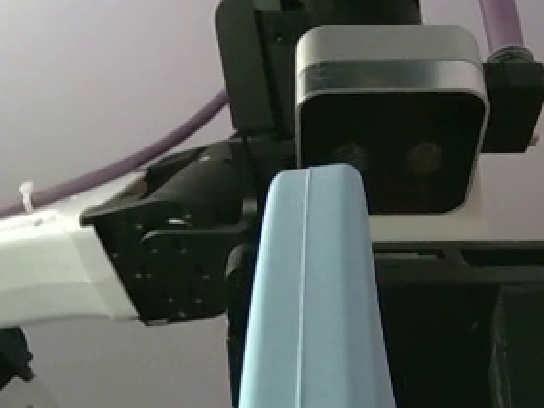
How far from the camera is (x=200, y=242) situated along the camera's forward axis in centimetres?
30.0

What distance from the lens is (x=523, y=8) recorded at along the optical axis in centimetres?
65.5

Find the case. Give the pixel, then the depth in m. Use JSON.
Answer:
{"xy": [305, 399], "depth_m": 0.067}

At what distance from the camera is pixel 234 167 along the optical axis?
316 millimetres

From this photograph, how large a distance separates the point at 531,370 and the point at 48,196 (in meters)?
0.269

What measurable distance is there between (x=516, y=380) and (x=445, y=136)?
6.0 cm

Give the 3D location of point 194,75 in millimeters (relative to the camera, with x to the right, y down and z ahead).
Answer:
(-69, -114, 701)

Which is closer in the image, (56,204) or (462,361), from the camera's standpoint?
(462,361)

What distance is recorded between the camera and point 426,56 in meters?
0.173

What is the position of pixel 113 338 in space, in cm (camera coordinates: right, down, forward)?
(-16.6, 14.2, 78.9)

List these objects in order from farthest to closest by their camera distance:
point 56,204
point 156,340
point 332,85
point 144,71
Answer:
point 156,340, point 144,71, point 56,204, point 332,85

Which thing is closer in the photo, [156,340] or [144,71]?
[144,71]

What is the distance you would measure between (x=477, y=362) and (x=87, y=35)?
581 millimetres

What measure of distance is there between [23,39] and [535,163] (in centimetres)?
48.0

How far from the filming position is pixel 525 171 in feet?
2.272

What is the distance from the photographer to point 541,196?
69.8cm

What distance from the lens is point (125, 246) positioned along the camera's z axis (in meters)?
0.324

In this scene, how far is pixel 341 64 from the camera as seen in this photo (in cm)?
17.5
